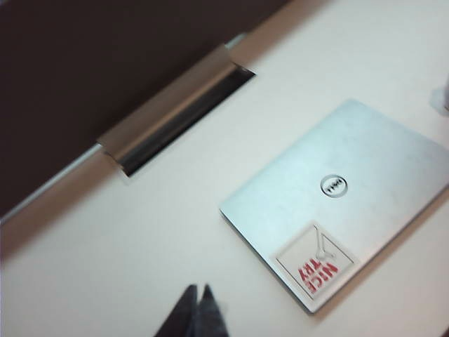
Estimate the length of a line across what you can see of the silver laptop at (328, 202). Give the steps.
Real size ≈ 31.9 cm
Endpoints: (265, 261), (409, 130)
Size in the image = √((409 − 265)² + (261 − 130)²) = 195 px
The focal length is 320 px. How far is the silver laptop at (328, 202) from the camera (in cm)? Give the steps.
Distance = focal length × real size / size in the image = 320 × 31.9 / 195 = 52.3 cm
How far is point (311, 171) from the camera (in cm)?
53.5
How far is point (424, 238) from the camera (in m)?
0.447
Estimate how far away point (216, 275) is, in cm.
50.1
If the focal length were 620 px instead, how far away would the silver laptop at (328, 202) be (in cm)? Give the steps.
Distance = focal length × real size / size in the image = 620 × 31.9 / 195 = 101.4 cm
